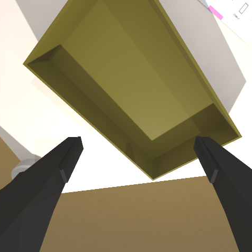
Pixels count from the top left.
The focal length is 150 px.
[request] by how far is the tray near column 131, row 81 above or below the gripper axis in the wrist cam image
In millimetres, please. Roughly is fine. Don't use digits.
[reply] Nine millimetres up
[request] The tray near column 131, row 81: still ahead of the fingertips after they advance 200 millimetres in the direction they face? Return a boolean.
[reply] False
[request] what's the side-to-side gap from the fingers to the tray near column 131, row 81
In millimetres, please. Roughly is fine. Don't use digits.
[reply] Eight millimetres left
